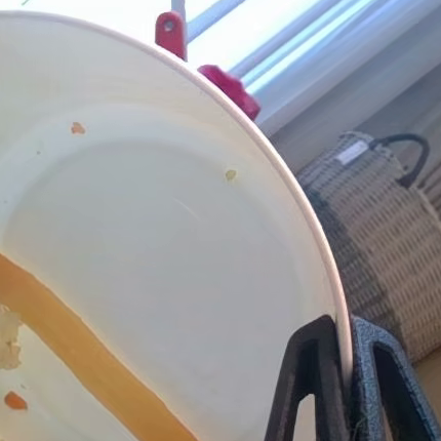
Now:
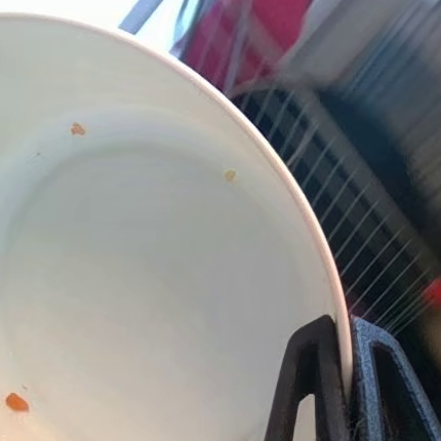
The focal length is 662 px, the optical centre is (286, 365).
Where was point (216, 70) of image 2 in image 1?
hidden
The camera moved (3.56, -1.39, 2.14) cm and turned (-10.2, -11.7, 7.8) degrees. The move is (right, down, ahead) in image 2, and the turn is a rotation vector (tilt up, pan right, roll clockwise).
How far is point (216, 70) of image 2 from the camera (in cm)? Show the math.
Same point in image 1: hidden, so can't triangulate
Estimated depth ≈ 91.9 cm
